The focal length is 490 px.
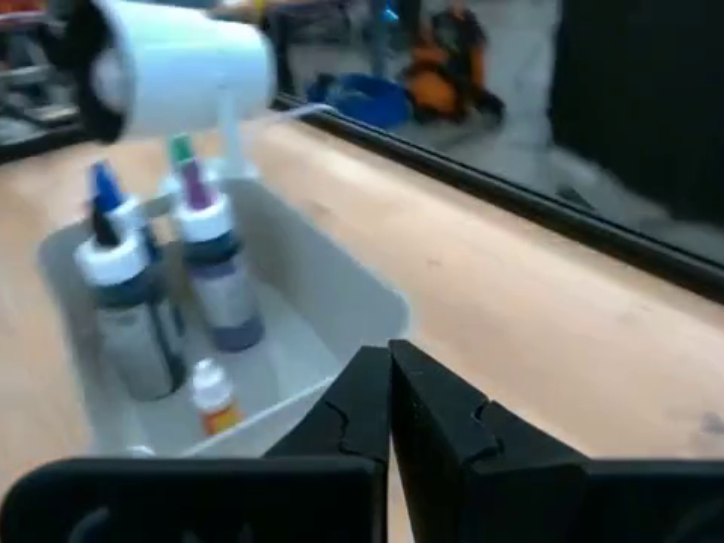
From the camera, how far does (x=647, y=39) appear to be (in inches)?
79.05

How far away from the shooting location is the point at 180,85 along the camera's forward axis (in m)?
0.372

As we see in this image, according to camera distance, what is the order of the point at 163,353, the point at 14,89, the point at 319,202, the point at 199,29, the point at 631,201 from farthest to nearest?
the point at 631,201, the point at 14,89, the point at 319,202, the point at 199,29, the point at 163,353

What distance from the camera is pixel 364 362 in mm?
91

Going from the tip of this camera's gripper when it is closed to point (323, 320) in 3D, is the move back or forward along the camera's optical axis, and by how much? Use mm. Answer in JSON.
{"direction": "forward", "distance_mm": 183}

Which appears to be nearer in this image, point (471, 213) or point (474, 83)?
point (471, 213)

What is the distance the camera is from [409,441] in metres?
0.084

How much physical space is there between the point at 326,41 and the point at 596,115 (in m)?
2.183

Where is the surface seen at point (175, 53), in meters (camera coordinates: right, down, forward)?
(-0.141, -0.164, 0.360)

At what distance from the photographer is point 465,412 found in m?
0.071

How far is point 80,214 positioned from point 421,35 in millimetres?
2852

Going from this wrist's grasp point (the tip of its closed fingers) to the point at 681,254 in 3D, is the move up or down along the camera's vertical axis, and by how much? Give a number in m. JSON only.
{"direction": "up", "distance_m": 0.031}

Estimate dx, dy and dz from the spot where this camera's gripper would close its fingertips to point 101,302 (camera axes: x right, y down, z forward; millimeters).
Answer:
(-137, -3, 130)

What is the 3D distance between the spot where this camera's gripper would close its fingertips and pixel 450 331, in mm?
207

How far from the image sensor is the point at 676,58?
1.883 metres

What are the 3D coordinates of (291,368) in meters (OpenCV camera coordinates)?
(-0.041, 0.056, 0.280)

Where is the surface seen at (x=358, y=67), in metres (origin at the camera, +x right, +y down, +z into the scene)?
(-0.033, -1.492, 3.559)

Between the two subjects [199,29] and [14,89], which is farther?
[14,89]

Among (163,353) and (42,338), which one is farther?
(42,338)

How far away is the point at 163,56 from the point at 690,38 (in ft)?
6.877

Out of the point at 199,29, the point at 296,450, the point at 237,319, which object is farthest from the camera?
the point at 199,29

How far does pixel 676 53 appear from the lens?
6.167 ft

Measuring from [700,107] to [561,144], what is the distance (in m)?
0.901

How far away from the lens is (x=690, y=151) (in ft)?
6.133

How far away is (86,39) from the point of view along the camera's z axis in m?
0.393

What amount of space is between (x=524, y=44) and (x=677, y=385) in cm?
362.6

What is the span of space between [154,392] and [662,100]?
7.451 feet
